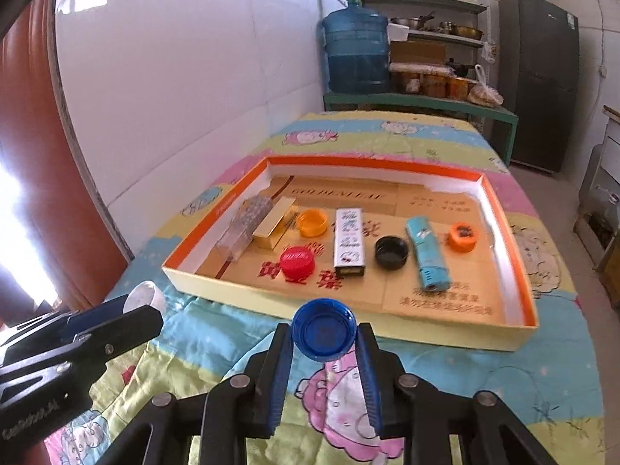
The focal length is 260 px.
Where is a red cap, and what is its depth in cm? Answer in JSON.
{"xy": [297, 262], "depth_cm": 21.8}
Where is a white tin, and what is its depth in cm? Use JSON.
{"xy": [348, 242], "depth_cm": 22.8}
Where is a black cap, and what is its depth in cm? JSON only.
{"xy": [391, 254], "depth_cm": 21.8}
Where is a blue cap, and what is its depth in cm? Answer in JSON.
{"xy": [323, 328], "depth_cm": 12.7}
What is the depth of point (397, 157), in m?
0.393
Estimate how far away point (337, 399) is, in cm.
14.8
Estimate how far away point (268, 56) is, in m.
0.474
